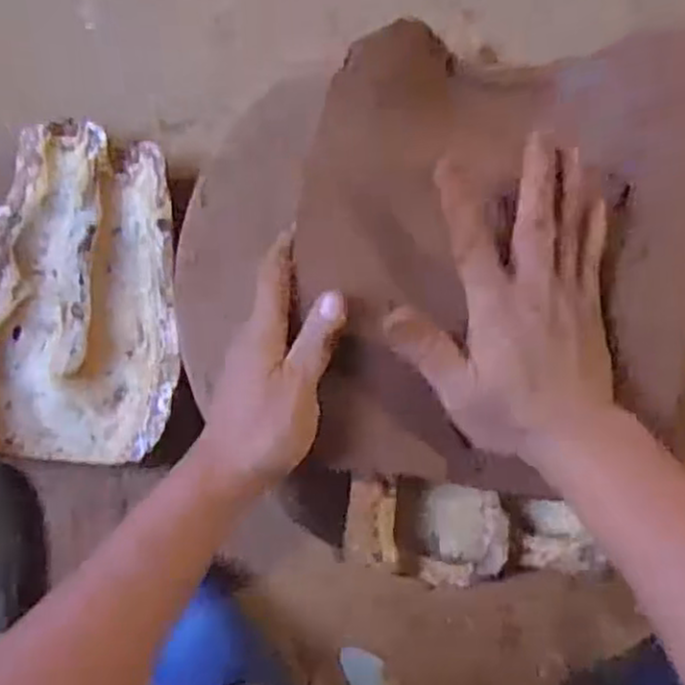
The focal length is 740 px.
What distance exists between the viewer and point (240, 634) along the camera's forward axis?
72.1 cm

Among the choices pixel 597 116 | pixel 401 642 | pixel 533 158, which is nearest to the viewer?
pixel 533 158

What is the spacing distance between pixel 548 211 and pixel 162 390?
0.413 metres

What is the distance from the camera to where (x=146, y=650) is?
0.363 metres

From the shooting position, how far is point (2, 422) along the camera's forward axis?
73.7 centimetres

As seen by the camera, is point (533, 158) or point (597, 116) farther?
point (597, 116)

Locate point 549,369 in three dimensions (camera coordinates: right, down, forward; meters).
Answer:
(0.115, 0.017, 0.427)

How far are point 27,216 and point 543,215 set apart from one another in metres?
0.558

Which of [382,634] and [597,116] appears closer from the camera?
[597,116]

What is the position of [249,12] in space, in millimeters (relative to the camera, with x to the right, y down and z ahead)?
(-110, -375, 866)

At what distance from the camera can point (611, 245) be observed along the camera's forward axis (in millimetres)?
482

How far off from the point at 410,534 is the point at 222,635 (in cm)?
29.6

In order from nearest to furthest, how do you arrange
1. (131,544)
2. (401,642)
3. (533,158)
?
(131,544)
(533,158)
(401,642)

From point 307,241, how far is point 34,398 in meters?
0.442

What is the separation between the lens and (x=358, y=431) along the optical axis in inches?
17.54

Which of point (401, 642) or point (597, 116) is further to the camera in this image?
point (401, 642)

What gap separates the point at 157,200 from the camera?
0.777m

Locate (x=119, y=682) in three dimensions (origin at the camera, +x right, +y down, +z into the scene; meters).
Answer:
(-0.110, 0.168, 0.349)

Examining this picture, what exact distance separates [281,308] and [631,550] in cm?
23.1

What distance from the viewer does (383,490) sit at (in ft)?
1.514

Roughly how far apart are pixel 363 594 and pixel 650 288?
0.446 meters

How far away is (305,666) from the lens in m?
0.734

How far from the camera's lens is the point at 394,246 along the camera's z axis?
0.462 meters
